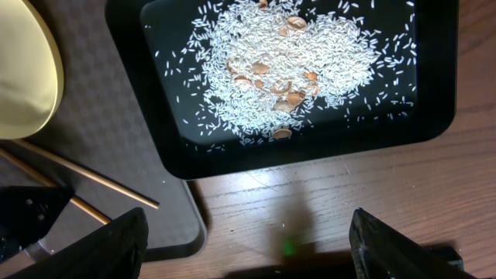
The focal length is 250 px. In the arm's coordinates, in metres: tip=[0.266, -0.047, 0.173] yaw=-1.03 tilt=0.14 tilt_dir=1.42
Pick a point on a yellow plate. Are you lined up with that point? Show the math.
Yellow plate: at (32, 72)
Where the gripper would land: (265, 114)
Gap right in the picture ~ -0.268 m
Gap up in the picture ~ 0.039 m
Picture right, in the arm's axes = (cos(yaw), sin(yaw)) = (cos(-1.03), sin(-1.03)) = (0.515, -0.857)
Picture up, in the arm's axes = (-sin(yaw), cos(yaw)) = (0.857, 0.515)
Move = gap right * picture right + gap up * picture up = -0.268 * (0.515, -0.857) + 0.039 * (0.857, 0.515) = (-0.105, 0.250) m
New position = tip + move = (0.266, -0.047) + (-0.105, 0.250) = (0.161, 0.203) m
Distance to move = sqrt((-0.105)**2 + 0.250**2) = 0.271 m
Lined up (within 0.02 m)? 0.271 >= 0.02, so no
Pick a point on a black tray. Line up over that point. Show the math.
Black tray: at (339, 136)
Where the gripper would land: (265, 114)
Gap right in the picture ~ 0.079 m
Gap up in the picture ~ -0.020 m
Picture right, in the arm's axes = (cos(yaw), sin(yaw)) = (cos(-1.03), sin(-1.03)) = (0.515, -0.857)
Picture up, in the arm's axes = (-sin(yaw), cos(yaw)) = (0.857, 0.515)
Move = gap right * picture right + gap up * picture up = 0.079 * (0.515, -0.857) + (-0.020) * (0.857, 0.515) = (0.024, -0.078) m
New position = tip + move = (0.266, -0.047) + (0.024, -0.078) = (0.290, -0.125) m
Distance to move = sqrt(0.024**2 + (-0.078)**2) = 0.082 m
Lined up to begin with (within 0.02 m)? 0.082 >= 0.02, so no
